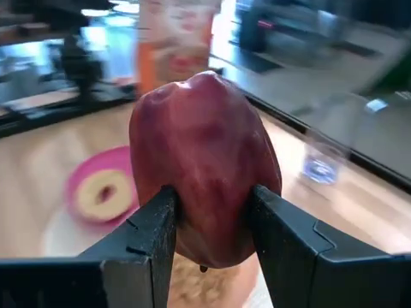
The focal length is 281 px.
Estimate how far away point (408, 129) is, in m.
2.162
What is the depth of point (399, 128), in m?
2.164
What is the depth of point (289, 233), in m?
0.074
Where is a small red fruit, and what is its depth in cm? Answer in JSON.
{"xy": [204, 163], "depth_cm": 9.8}
